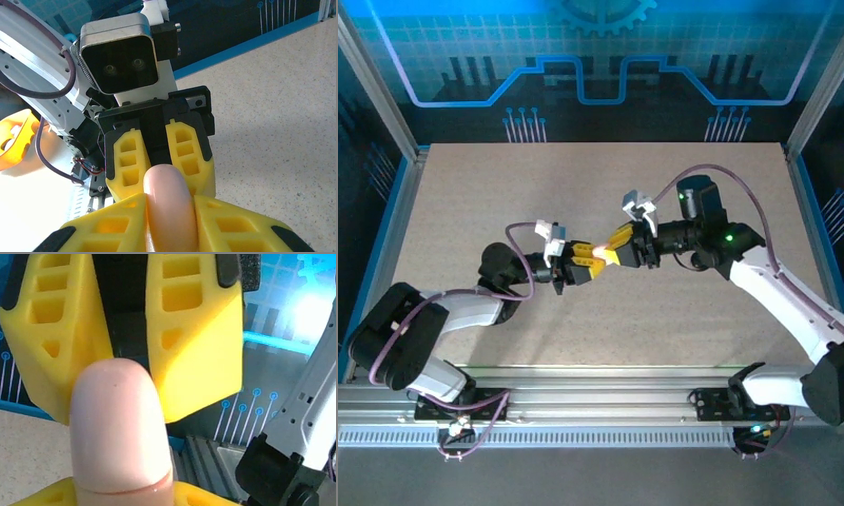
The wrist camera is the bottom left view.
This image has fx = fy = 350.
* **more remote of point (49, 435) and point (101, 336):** point (49, 435)
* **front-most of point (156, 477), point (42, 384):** point (156, 477)
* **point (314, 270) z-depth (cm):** 70
